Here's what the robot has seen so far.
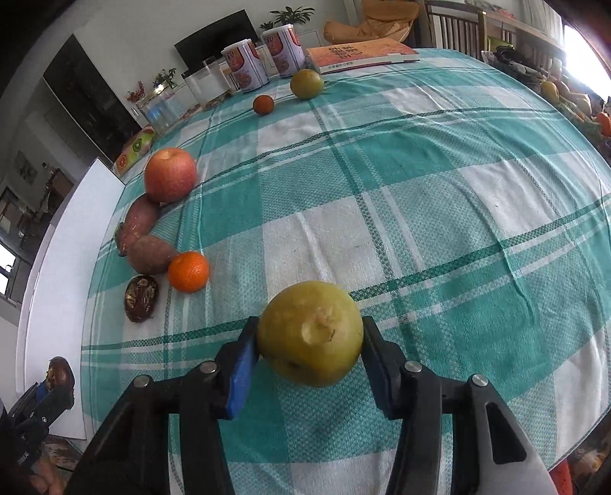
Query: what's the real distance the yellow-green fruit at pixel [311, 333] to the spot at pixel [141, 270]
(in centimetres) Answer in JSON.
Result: {"result_cm": 18.5}
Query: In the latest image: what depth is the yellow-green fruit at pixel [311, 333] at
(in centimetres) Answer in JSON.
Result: {"result_cm": 8.9}
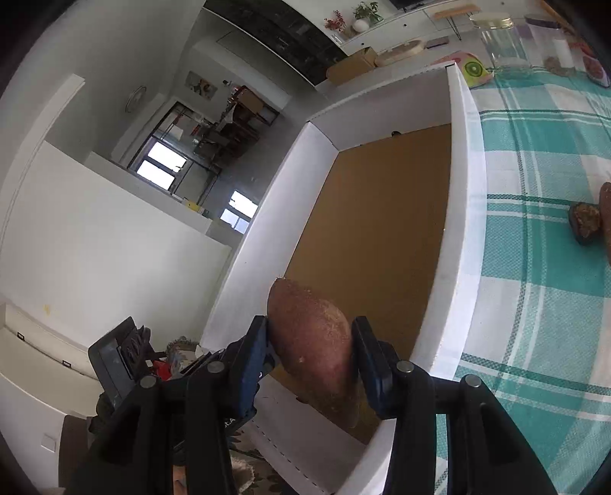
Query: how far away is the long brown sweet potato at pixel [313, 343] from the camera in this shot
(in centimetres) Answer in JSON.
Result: {"result_cm": 9.6}
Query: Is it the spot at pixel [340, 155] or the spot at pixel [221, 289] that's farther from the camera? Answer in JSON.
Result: {"result": "spot at pixel [340, 155]"}
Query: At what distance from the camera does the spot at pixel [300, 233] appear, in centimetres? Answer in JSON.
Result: {"result_cm": 41.0}
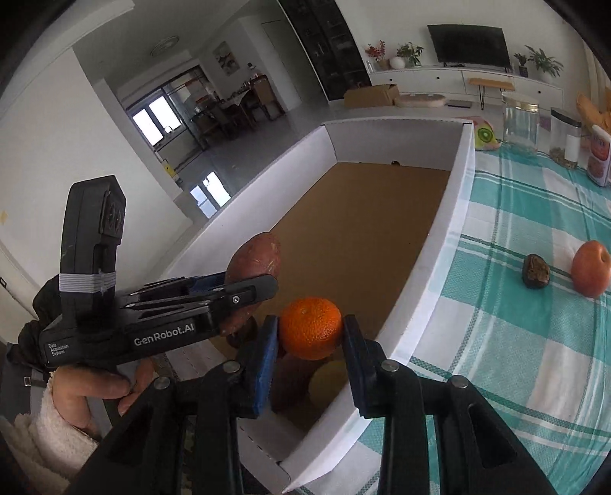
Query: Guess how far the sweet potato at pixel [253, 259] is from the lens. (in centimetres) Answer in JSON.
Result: {"result_cm": 17.7}
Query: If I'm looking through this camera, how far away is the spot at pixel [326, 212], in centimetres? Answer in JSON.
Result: {"result_cm": 38.4}
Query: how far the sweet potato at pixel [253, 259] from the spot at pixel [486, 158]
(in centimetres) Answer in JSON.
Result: {"result_cm": 45.6}
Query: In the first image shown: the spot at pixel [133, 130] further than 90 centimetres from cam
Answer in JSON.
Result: {"result": true}
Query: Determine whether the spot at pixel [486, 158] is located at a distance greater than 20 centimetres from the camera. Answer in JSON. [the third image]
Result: {"result": true}
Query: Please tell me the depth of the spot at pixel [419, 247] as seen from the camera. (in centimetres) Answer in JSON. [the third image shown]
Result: {"result_cm": 27.0}
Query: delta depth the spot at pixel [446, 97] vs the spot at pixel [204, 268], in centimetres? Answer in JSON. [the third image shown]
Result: {"result_cm": 135.9}
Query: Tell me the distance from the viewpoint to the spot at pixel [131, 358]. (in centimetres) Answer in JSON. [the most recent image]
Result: {"result_cm": 8.2}
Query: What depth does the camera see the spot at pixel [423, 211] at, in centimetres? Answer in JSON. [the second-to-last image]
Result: {"result_cm": 25.3}
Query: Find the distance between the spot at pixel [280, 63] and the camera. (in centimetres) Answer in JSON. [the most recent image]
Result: {"result_cm": 307.2}
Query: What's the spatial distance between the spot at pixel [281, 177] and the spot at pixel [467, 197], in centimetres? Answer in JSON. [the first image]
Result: {"result_cm": 16.3}
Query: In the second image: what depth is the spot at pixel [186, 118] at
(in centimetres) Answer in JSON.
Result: {"result_cm": 398.1}
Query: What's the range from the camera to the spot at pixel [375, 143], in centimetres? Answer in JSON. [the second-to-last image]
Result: {"result_cm": 37.4}
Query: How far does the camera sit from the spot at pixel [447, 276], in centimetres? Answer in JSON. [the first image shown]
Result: {"result_cm": 12.5}
